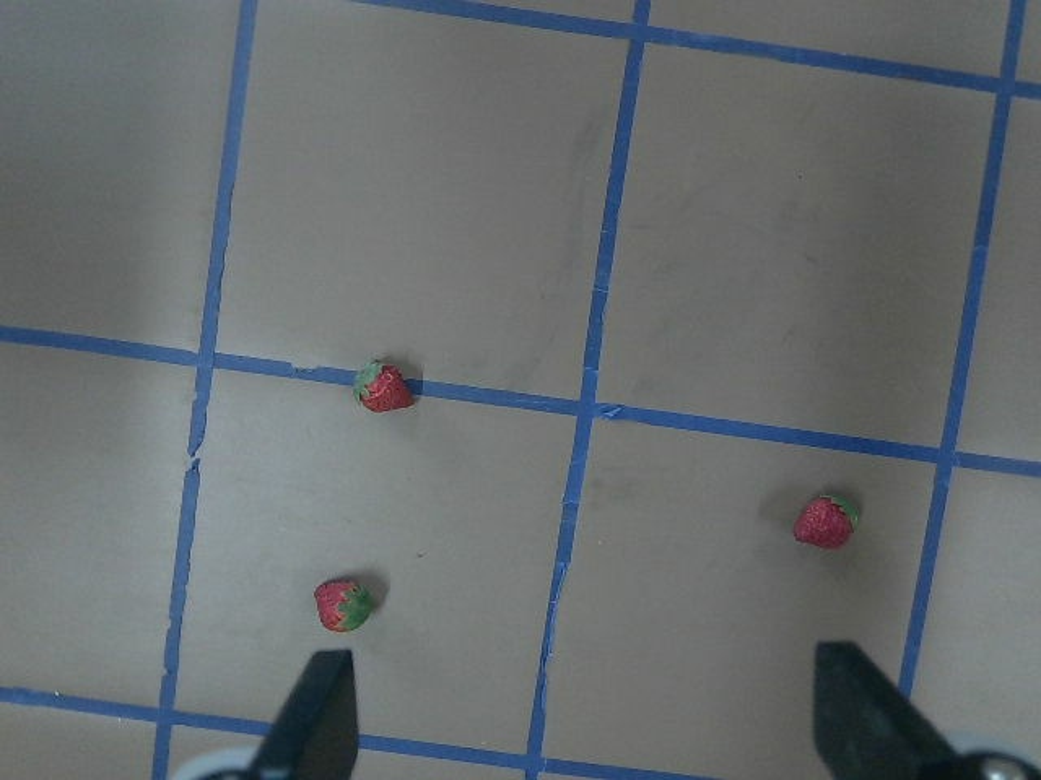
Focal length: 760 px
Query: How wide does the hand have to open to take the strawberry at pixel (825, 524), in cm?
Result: 3.2 cm or so.
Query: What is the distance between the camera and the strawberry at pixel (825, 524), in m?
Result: The camera is 0.465 m from the strawberry at pixel (825, 524).
